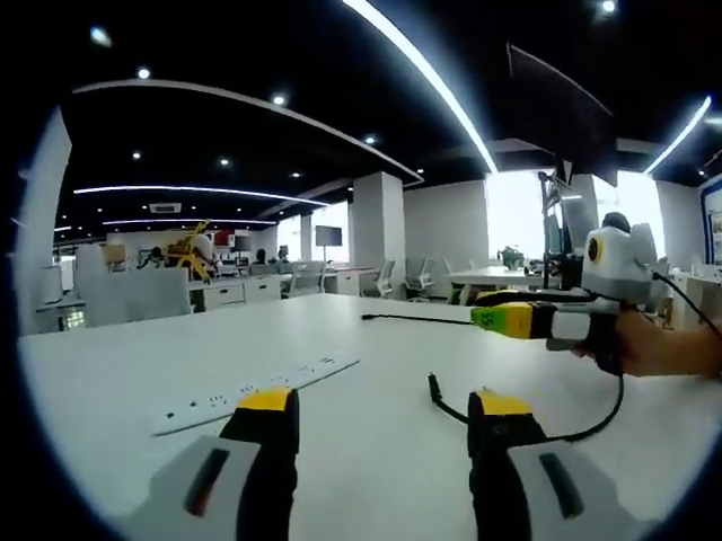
What depth would a depth sensor at the camera report for pixel [366, 262]?
A: 7.7 m B: 4.5 m C: 21.8 m D: 12.9 m

B

Of pixel [498, 188] and the desk @ [372, 473], which sits deeper in the scene?
A: pixel [498, 188] B: the desk @ [372, 473]

A

From the desk @ [372, 473], how far is pixel [390, 356] in meters? Round it.

0.2 m.

Let me check the distance from pixel [218, 237] to pixel [422, 156].
A: 8.5 m B: 2.3 m C: 5.5 m D: 3.6 m

C

Quick check: how far is pixel [366, 262] from pixel [498, 188]?
A: 3.0 m B: 5.0 m

A

